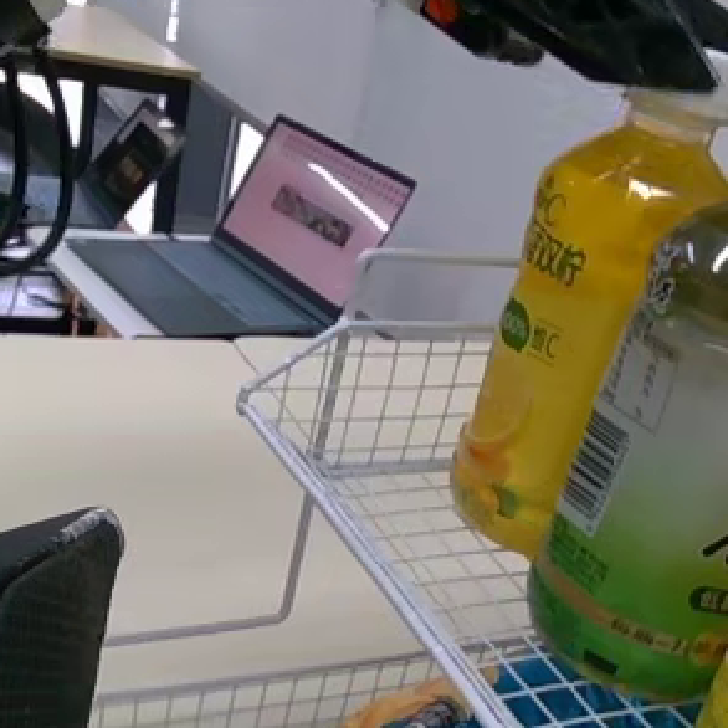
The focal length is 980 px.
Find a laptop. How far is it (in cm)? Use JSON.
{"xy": [311, 207], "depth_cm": 128.9}
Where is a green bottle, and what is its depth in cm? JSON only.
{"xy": [719, 371], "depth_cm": 21.8}
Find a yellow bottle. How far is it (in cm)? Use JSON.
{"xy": [609, 197], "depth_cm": 26.5}
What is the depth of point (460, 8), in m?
0.29
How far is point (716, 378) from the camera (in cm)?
21.8
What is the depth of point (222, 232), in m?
1.41
